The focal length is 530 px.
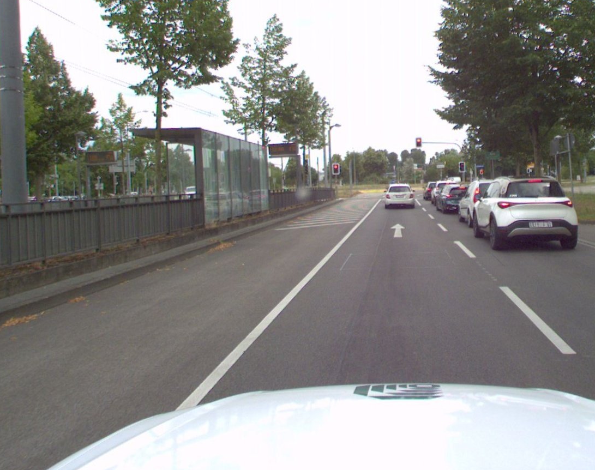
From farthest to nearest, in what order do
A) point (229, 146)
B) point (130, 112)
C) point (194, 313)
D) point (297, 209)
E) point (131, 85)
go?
1. point (130, 112)
2. point (297, 209)
3. point (229, 146)
4. point (131, 85)
5. point (194, 313)

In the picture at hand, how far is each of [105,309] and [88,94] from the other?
43.7 metres

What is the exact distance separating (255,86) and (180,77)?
8.58m

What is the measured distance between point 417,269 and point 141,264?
16.4 feet

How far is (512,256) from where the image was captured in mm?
10155

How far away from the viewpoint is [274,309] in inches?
264

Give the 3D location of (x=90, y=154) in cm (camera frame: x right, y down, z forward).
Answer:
(-1129, -464, 3200)

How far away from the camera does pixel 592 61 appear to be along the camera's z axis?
1975cm

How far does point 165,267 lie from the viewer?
1071 centimetres

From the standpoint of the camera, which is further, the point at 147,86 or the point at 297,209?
the point at 297,209

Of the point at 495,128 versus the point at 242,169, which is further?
the point at 495,128

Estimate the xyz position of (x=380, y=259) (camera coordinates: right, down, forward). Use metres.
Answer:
(1.71, 0.48, 10.42)

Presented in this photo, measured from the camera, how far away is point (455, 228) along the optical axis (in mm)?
16730

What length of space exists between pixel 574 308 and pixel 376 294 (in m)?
2.53

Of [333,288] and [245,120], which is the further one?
[245,120]

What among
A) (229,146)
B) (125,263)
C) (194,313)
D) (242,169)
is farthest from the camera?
(242,169)

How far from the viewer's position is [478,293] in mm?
6897

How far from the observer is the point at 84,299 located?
8.09 meters

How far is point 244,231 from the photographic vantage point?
1668 cm

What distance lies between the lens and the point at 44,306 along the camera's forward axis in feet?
24.7

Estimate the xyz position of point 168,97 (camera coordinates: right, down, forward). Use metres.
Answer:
(-3.09, -3.40, 13.64)

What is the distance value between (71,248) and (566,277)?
790 cm

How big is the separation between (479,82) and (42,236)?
1868cm
